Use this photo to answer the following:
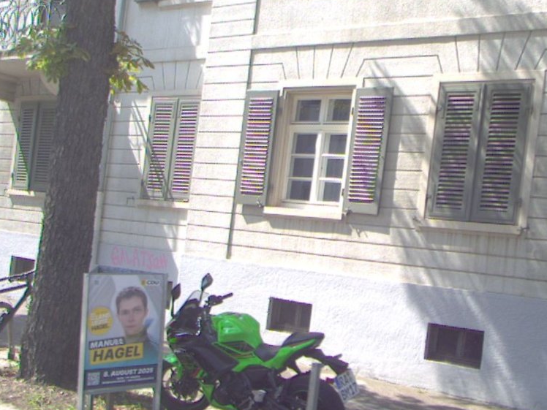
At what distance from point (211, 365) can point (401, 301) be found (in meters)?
3.90

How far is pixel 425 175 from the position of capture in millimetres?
9264

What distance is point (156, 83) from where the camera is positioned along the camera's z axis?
12.9 meters

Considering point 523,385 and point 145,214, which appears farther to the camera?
point 145,214

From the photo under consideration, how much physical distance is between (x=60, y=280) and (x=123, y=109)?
695 centimetres

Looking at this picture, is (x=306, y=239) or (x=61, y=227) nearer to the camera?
(x=61, y=227)

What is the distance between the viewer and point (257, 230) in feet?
35.5

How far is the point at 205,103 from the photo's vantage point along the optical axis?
38.7 ft

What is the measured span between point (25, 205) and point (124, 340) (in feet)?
32.3

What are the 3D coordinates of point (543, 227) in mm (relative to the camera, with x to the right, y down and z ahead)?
(3189, 252, 8273)

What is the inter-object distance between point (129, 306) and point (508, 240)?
16.0ft

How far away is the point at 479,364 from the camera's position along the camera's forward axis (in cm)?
865

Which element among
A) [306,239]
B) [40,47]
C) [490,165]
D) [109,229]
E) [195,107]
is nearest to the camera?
[40,47]

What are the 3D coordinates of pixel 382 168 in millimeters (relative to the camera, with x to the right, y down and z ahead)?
(1452, -462, 9578)

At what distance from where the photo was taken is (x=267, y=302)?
34.5 feet

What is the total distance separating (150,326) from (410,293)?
4.35 meters

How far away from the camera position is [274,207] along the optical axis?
1078 centimetres

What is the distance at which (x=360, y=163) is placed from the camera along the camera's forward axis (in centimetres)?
980

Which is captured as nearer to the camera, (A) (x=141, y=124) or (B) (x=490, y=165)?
(B) (x=490, y=165)

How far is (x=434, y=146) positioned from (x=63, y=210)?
4.73 m

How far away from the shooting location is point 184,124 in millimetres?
12532

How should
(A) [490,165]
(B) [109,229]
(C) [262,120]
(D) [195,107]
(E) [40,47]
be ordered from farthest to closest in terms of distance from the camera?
(B) [109,229], (D) [195,107], (C) [262,120], (A) [490,165], (E) [40,47]

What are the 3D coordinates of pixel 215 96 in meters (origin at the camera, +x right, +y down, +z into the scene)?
(-0.88, -1.60, 11.65)
